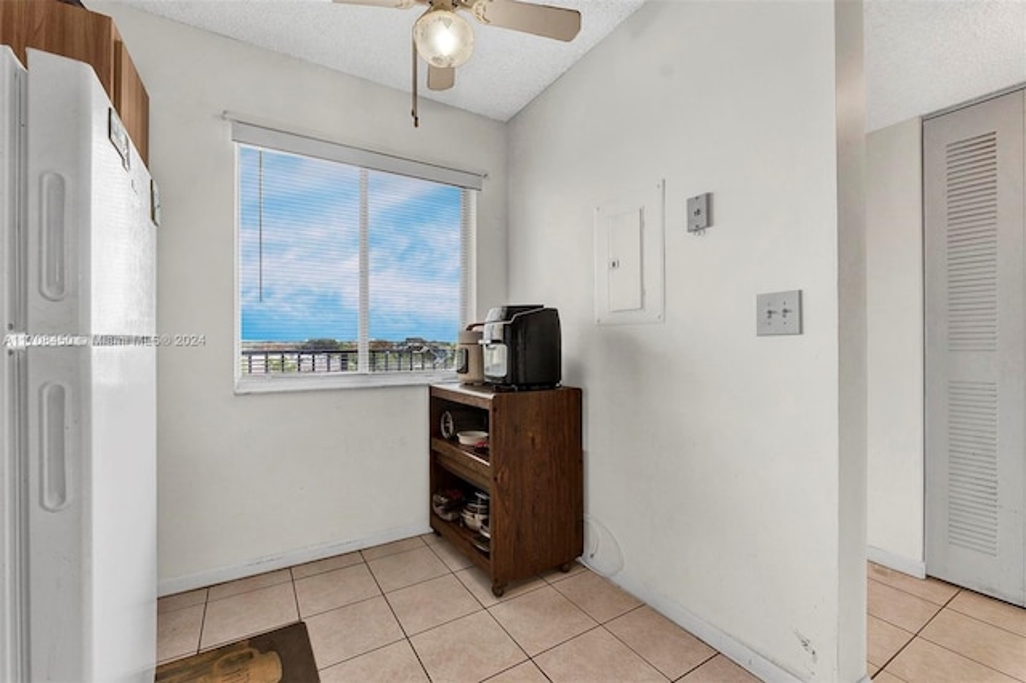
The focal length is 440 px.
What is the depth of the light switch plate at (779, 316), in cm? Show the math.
Endpoints: (755, 312), (802, 312)
True size ≈ 15.1 cm
Apparent size = 802 − 755 = 47 px
Distance from the camera = focal length × true size / apparent size = 440 × 15.1 / 47 = 141.4 cm
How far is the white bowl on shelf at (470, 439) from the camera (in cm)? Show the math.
Endpoints: (456, 438), (487, 438)
True size ≈ 16.2 cm
Apparent size = 487 − 456 = 31 px
Distance from the camera = focal length × true size / apparent size = 440 × 16.2 / 31 = 229.9 cm
